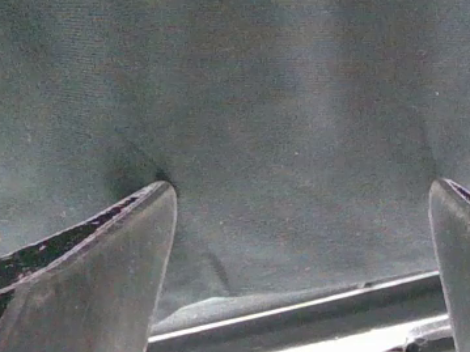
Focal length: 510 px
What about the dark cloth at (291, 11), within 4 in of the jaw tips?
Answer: Yep
